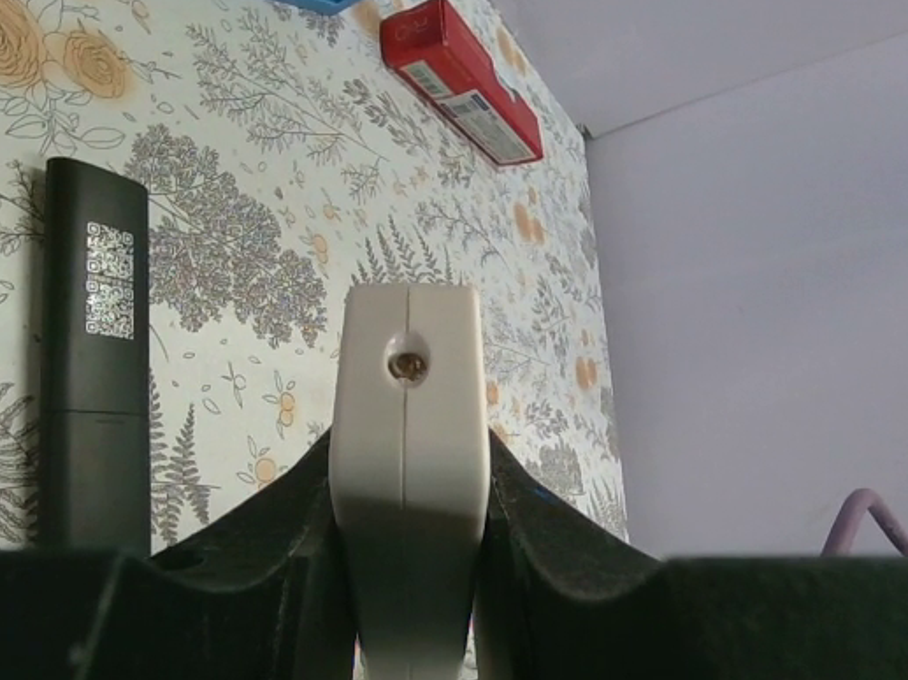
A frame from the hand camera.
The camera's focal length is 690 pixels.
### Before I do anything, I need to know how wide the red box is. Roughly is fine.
56 mm

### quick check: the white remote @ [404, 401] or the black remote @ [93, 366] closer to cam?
the white remote

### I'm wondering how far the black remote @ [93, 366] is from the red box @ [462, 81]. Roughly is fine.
366 mm

